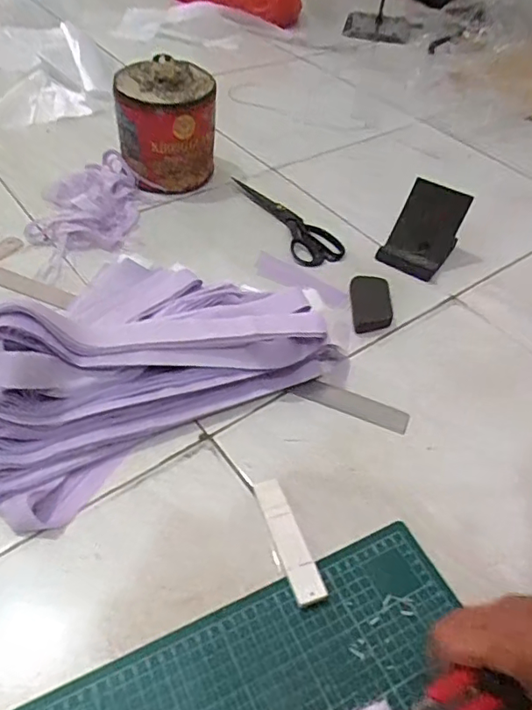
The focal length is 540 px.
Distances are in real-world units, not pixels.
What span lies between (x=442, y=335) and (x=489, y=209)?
248mm

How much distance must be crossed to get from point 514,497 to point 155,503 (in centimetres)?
34.7

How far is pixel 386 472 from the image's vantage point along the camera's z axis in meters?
0.547

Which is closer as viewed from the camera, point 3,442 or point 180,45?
point 3,442

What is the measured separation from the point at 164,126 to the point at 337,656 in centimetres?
67.8

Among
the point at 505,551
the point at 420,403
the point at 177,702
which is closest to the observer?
the point at 177,702

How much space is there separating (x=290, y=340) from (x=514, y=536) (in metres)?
0.281

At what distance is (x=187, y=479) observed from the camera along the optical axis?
524 mm

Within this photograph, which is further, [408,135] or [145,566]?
[408,135]

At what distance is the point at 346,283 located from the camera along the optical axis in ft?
2.411

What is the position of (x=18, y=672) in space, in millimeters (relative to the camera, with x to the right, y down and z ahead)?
(-182, 233, 402)

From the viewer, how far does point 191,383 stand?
0.560m

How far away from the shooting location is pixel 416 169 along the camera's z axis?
0.953 meters

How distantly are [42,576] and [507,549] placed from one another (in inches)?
16.02

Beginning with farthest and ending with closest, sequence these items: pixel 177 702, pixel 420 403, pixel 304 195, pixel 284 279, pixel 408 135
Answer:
1. pixel 408 135
2. pixel 304 195
3. pixel 284 279
4. pixel 420 403
5. pixel 177 702

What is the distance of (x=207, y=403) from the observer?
0.566 metres

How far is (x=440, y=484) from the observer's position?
54.2 cm

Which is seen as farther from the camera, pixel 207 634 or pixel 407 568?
pixel 407 568

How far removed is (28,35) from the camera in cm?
121.8

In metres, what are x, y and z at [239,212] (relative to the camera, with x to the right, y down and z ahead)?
(-0.040, -0.216, 0.826)

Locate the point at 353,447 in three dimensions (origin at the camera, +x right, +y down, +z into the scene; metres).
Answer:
(0.090, 0.095, 0.563)

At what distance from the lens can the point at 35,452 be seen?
500 mm

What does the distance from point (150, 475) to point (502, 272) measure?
57.6 centimetres
